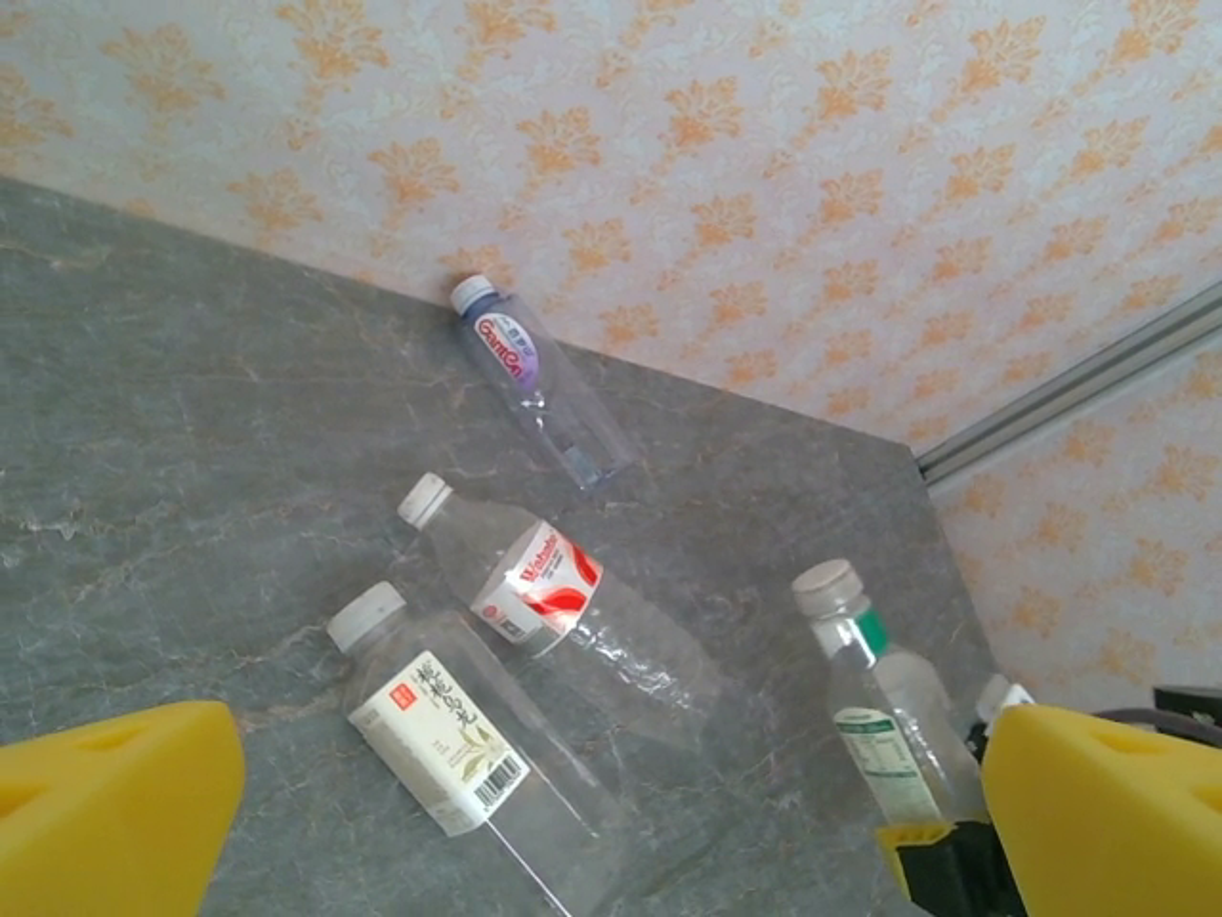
Query: If someone blew on the white cap near (379, 600) from the side facing away from the middle of the photo, which way would it drift in the image, right or left?
Result: right
Query: Rotate this image 180 degrees: would the white cap near (379, 600) then appear lower than the purple-labelled bottle near (558, 409)?
Result: no
